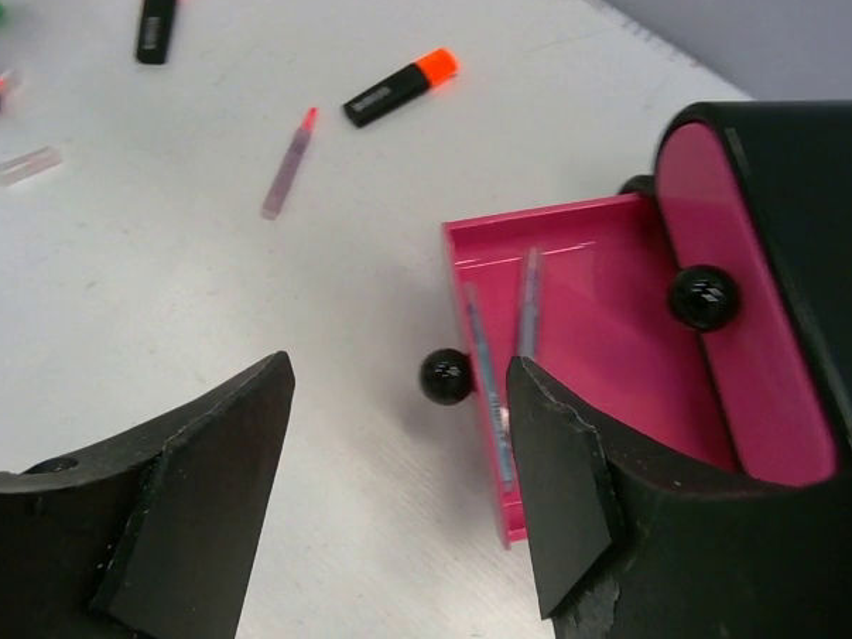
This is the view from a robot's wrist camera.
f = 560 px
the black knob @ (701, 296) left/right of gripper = right
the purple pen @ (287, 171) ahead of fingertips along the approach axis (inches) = 10.4
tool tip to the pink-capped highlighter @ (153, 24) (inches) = 17.5
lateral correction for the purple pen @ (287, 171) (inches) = left by 3.8
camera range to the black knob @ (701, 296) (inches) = 9.3
